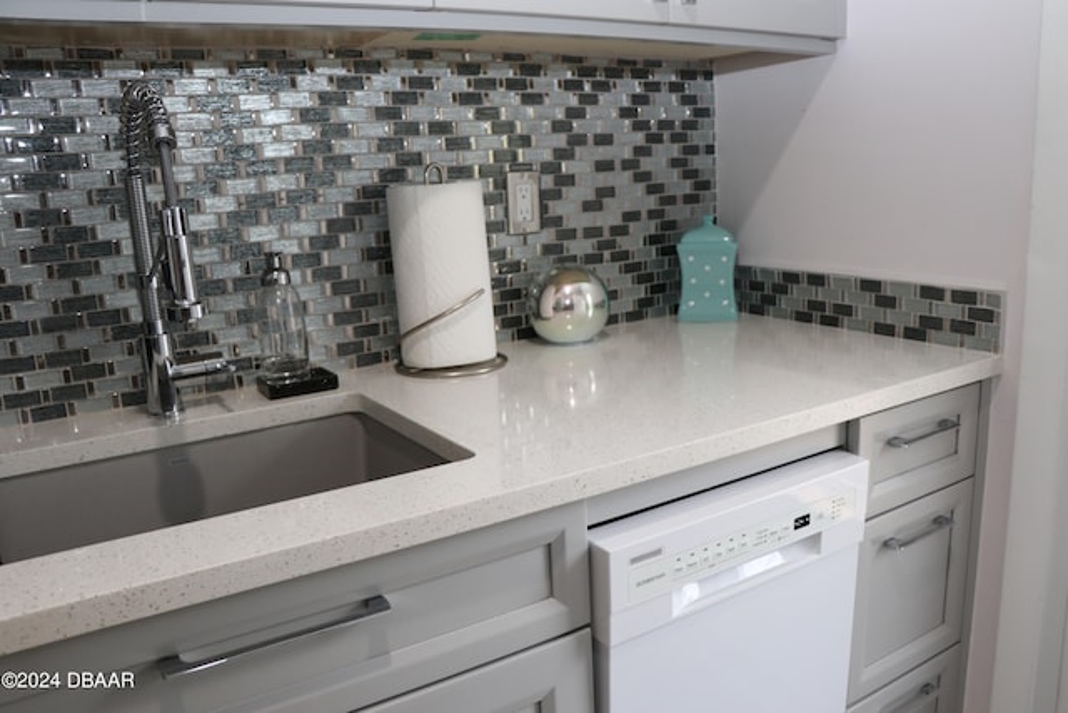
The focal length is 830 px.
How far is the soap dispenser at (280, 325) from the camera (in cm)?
144.5
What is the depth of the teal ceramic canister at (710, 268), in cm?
186.0
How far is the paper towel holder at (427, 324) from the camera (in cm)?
149.7
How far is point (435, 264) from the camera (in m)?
1.468
